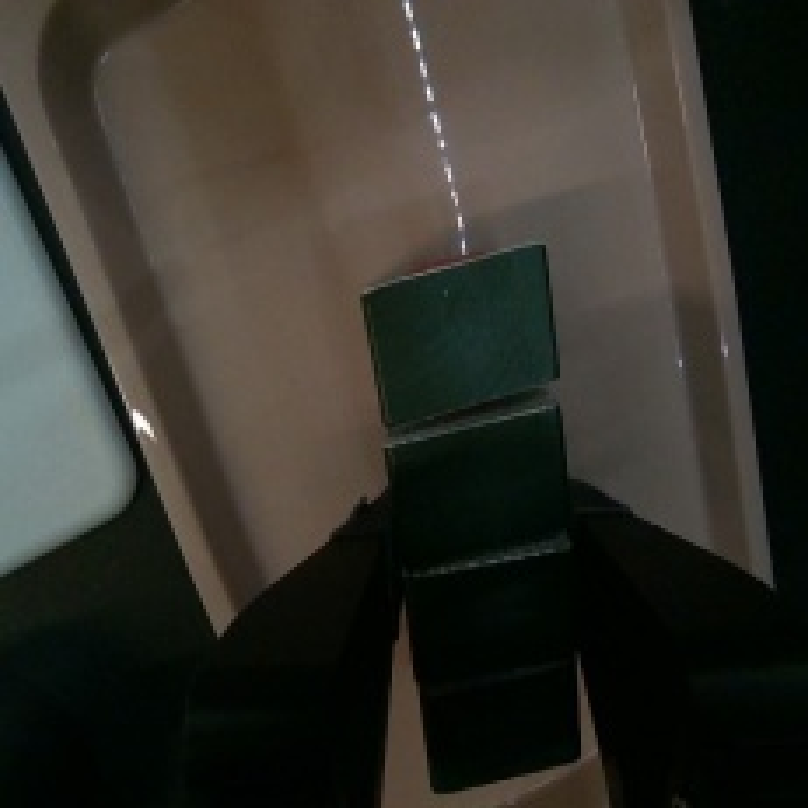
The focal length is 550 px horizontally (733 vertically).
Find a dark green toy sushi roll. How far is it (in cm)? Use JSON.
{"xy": [466, 348], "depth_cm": 10.7}
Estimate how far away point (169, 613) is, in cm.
14.9
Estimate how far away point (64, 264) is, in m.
0.132
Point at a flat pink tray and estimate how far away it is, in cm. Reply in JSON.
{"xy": [316, 208], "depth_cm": 13.9}
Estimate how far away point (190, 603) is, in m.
0.150
